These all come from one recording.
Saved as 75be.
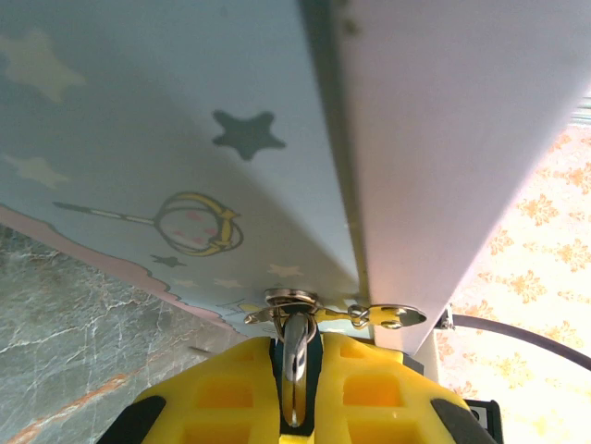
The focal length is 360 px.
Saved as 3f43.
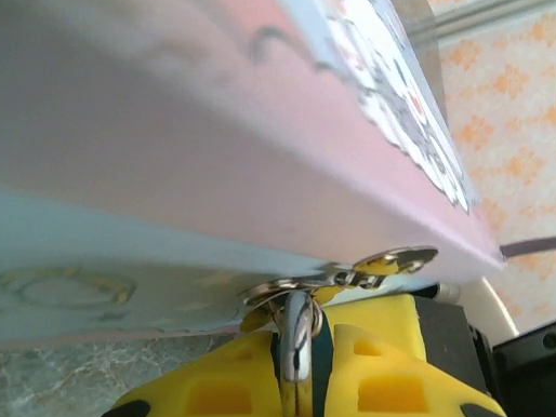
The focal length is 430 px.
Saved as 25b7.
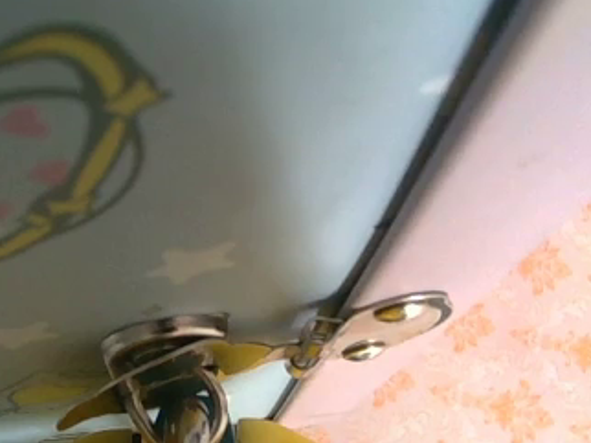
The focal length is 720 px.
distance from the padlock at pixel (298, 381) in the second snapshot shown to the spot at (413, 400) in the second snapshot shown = 2 cm.
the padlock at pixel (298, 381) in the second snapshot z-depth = 7 cm.
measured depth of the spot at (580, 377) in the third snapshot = 71 cm.
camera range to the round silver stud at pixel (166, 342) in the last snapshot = 8 cm.
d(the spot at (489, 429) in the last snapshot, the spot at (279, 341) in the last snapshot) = 65 cm.
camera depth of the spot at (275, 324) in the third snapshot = 8 cm.
